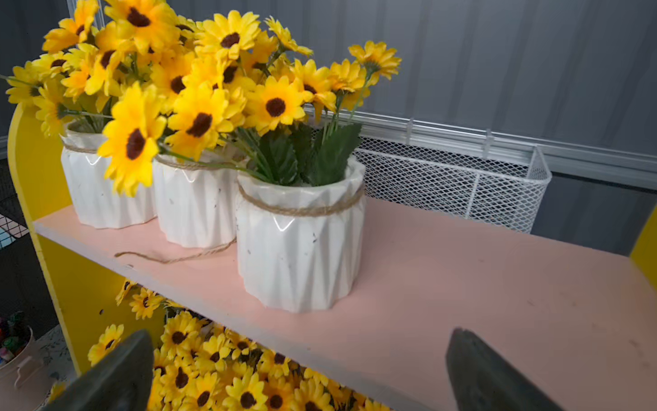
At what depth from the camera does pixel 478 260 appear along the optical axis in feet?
0.916

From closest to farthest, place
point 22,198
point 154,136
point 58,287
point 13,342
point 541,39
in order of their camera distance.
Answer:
point 154,136 < point 22,198 < point 58,287 < point 541,39 < point 13,342

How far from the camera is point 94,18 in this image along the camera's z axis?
14.6 centimetres

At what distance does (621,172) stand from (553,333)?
0.882 ft

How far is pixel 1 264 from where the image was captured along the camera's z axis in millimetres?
559

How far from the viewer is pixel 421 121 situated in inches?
17.76

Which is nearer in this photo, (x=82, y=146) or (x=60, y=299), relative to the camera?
(x=82, y=146)

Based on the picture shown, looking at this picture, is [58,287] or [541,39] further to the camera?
[541,39]

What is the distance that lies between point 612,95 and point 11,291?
102.7cm

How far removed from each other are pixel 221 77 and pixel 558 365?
0.239 m

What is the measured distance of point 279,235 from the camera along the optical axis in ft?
0.570

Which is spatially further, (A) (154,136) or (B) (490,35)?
(B) (490,35)

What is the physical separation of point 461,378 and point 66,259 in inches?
14.24

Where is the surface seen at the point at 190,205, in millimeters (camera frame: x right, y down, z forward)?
(-106, 0, 225)

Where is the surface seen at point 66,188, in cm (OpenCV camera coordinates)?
(-25.3, -1.5, 27.2)

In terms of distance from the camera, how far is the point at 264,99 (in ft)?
0.557

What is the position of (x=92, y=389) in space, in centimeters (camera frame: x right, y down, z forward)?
(-5.4, 3.9, 6.9)

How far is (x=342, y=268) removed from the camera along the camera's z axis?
19.7 cm

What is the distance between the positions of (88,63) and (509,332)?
0.300 m

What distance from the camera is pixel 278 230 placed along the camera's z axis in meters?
0.173

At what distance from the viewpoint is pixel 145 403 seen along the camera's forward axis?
0.091 meters

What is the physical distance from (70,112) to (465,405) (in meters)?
0.272

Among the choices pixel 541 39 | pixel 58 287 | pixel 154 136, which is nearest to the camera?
pixel 154 136
